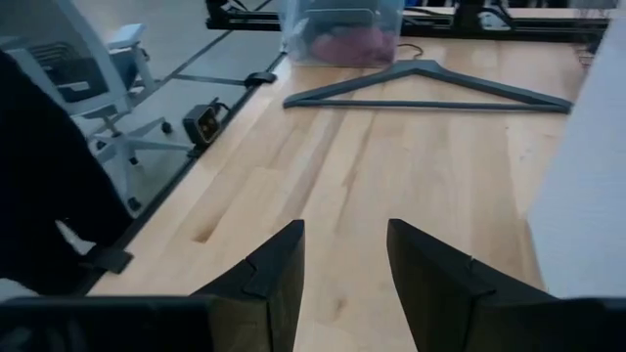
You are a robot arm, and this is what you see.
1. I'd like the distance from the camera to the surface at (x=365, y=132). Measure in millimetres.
484 millimeters or so.
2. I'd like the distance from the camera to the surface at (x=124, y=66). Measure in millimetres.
1479 millimeters or so.
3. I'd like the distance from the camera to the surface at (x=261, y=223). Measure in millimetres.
378 millimeters or so.
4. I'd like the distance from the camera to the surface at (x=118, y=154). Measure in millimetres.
1902 millimeters or so.
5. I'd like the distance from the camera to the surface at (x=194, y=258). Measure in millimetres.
351 millimeters or so.
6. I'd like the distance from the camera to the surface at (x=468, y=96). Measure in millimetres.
527 millimeters or so.
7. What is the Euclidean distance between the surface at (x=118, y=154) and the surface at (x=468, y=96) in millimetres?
Around 1995 millimeters.
